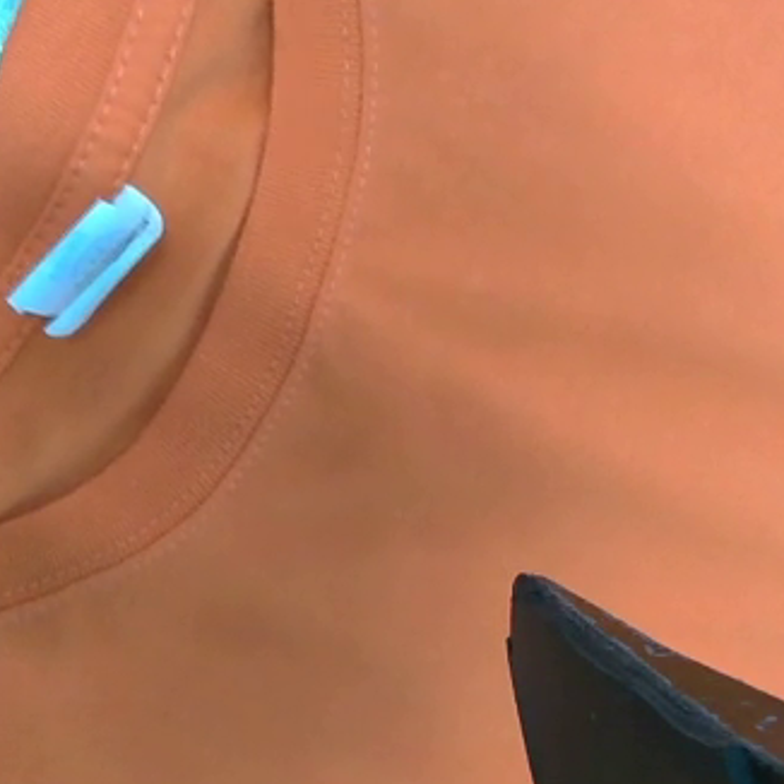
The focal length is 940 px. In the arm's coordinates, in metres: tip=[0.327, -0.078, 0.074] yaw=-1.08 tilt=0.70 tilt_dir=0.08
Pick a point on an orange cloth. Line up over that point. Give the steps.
Orange cloth: at (600, 256)
Where the gripper would land: (157, 490)
Offset right in the image ≈ 0.107 m
Offset up in the image ≈ 0.051 m
Image right, in the arm's axes = (cos(yaw), sin(yaw)) = (cos(-1.08), sin(-1.08)) = (0.471, -0.882)
Image up, in the arm's axes = (-sin(yaw), cos(yaw)) = (0.882, 0.471)
Move = offset right × image right + offset up × image up = 0.107 × (0.471, -0.882) + 0.051 × (0.882, 0.471) = (0.095, -0.070) m
Target = tip + move = (0.327, -0.078) + (0.095, -0.070) = (0.422, -0.148) m
Length of the move = √(0.095² + (-0.070)²) = 0.118 m
Lined up before the move (within 0.02 m)? 0.118 ≥ 0.02, so no
